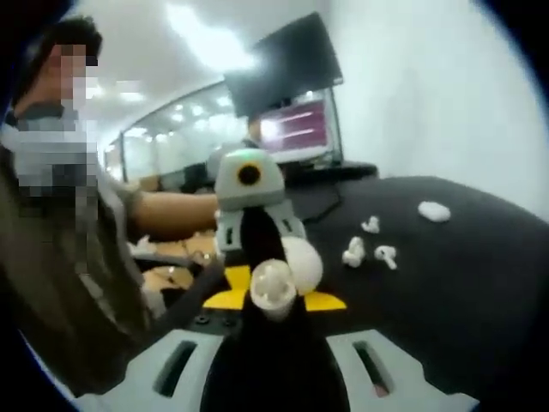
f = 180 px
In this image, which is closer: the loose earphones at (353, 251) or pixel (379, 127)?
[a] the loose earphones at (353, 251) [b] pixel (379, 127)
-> a
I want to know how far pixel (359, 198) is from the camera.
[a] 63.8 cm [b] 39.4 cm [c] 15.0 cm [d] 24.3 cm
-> b
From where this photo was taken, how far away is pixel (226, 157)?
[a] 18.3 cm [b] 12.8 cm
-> a
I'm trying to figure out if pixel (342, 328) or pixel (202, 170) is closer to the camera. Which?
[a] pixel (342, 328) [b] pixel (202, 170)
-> a
